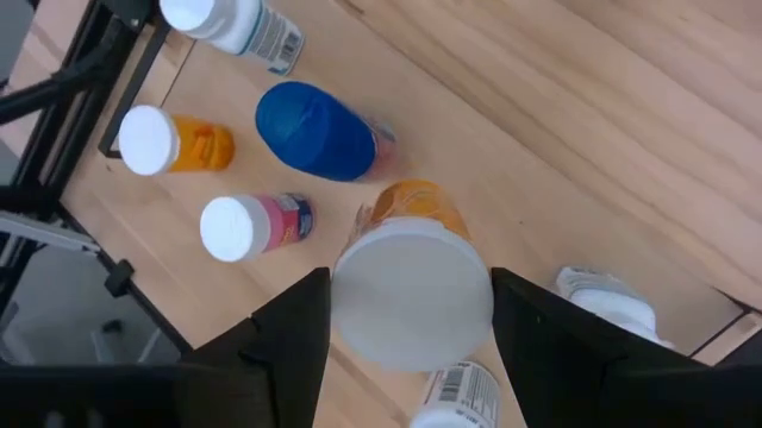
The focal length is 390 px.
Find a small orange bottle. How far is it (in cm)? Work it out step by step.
Pixel: (168, 143)
Endpoints: (176, 115), (176, 170)
Size in the image = 170 - 115 = 55 px
Actual size ≈ 3.6 cm
Depth = focal length * actual size / size in the image = 390 * 3.6 / 55 = 25.5 cm
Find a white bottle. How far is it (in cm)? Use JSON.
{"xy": [239, 24], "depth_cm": 22.4}
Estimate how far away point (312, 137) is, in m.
0.186
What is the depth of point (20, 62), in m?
0.586
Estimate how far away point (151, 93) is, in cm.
51.4
